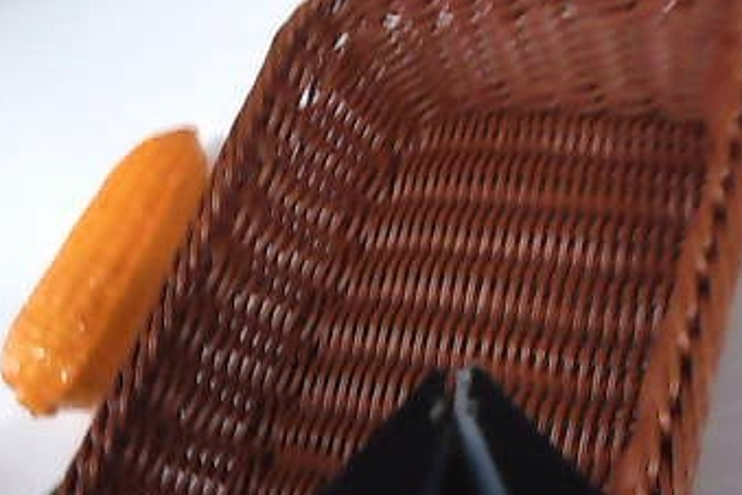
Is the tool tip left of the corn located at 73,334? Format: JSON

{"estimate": false}

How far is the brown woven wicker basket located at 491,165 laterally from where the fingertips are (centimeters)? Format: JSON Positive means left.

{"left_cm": -1.2}

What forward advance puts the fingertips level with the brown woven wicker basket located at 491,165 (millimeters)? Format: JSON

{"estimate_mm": 245}

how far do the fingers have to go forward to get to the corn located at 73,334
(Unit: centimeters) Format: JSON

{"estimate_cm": 21.5}

